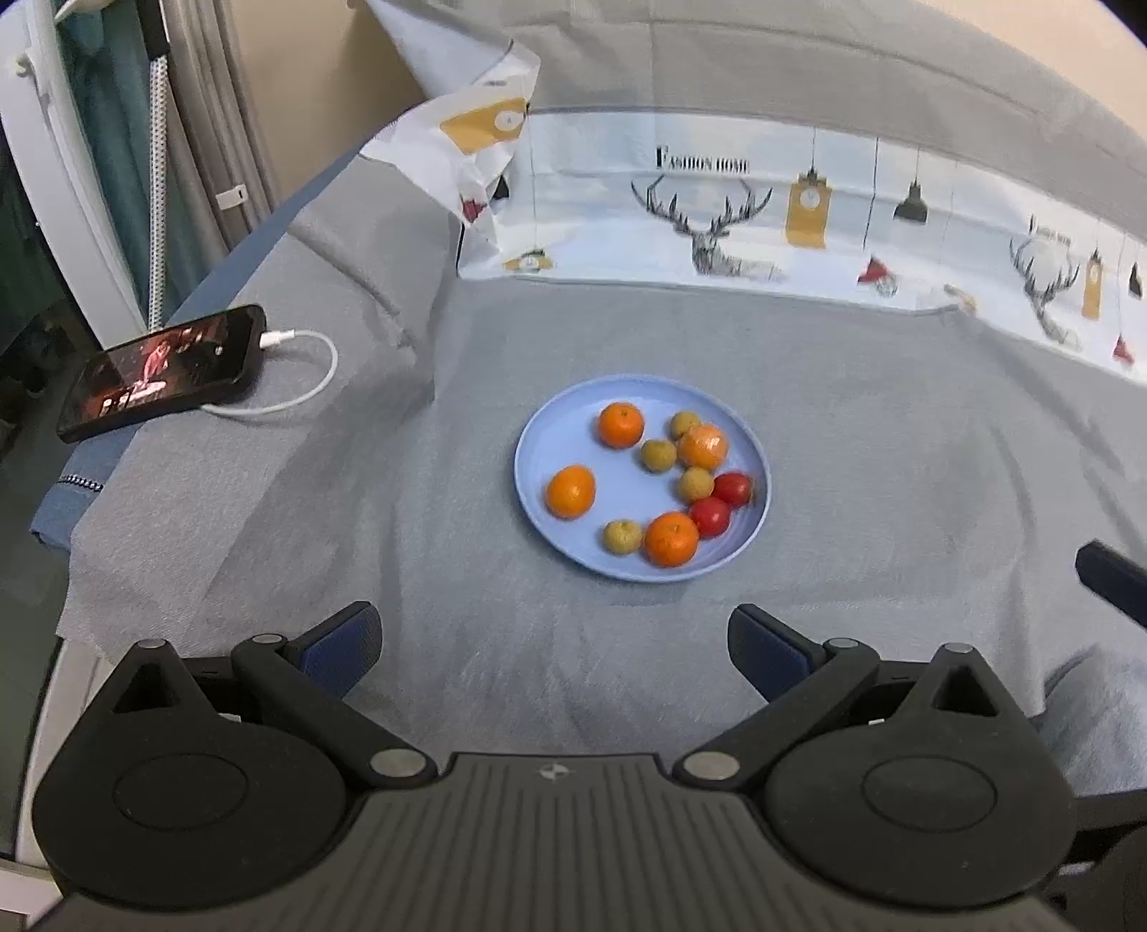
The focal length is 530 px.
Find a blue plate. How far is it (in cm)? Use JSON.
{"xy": [559, 438], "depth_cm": 41.4}
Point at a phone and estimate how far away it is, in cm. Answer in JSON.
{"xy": [205, 360], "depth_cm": 25.2}
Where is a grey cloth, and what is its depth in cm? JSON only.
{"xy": [945, 461], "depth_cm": 40.5}
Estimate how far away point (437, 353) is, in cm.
48.0
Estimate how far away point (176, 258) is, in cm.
60.2
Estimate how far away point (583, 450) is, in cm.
41.2
